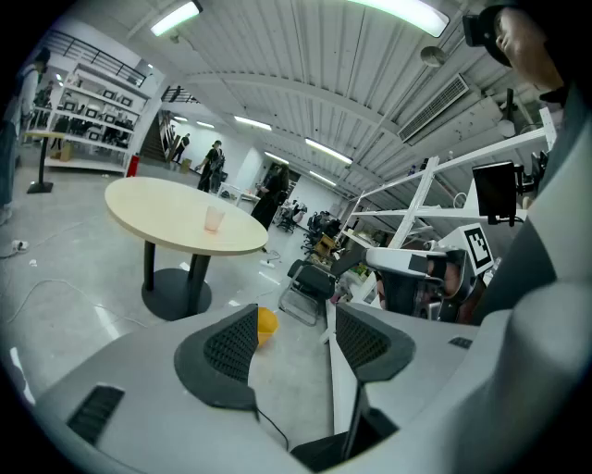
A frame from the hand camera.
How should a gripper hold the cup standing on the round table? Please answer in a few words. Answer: Gently, keeping it upright.
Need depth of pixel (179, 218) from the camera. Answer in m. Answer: roughly 0.51 m
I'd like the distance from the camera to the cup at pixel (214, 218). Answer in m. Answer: roughly 0.54 m
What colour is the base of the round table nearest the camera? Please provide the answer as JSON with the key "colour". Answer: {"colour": "black"}
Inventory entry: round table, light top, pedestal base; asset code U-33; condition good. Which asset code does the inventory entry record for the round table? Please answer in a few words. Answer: Asset code U-33.
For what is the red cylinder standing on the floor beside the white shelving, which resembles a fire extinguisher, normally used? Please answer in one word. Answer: Firefighting
